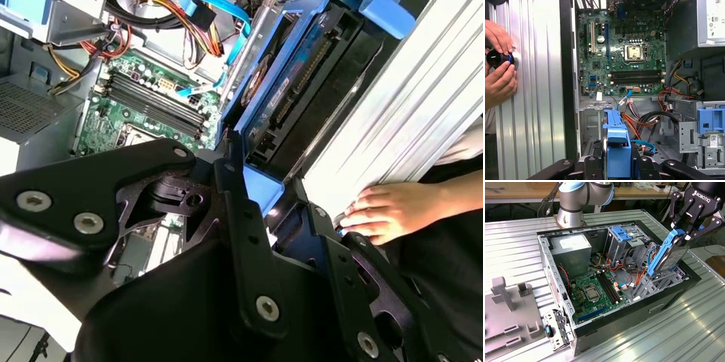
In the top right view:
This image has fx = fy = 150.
Camera distance of the dark knob at x=498, y=59? Answer in centimeters. Roughly is fine. Leave out the unit. Answer: 41
Please compare the disk at x=617, y=149 and pixel x=508, y=65 and say which is nearer to the camera. Answer: disk at x=617, y=149
Tell me the distance between pixel x=716, y=173 and the dark knob at x=498, y=59. Answer in centimeters. Roughly is fine. Leave out the unit. Answer: 58
How far does the camera sit from pixel x=578, y=158? Answer in centimeters. Roughly is fine. Leave out the unit. Answer: 29
Give the depth of pixel x=716, y=173 relative to the camera. Answer in centimeters. Roughly is fine. Leave out the unit. Answer: 28
Please determine whether pixel x=665, y=83 is closer to the camera than pixel x=569, y=152. Answer: no
How far are pixel x=508, y=65 and the disk at x=617, y=149 from each other? Answer in centimeters. Roughly is fine. Leave out the unit. Answer: 42
